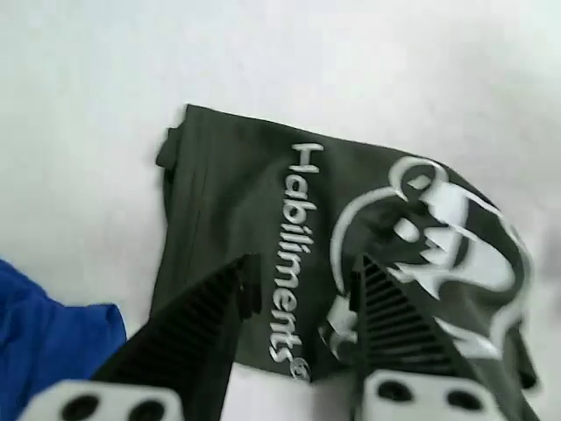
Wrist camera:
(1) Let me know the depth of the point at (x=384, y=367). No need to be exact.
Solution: 3 in
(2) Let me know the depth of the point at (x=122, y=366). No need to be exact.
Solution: 3 in
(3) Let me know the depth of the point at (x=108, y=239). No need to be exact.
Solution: 11 in
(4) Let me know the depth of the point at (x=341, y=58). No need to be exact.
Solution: 10 in
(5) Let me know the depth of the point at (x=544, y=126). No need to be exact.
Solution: 10 in
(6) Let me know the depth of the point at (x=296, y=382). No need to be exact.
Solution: 10 in
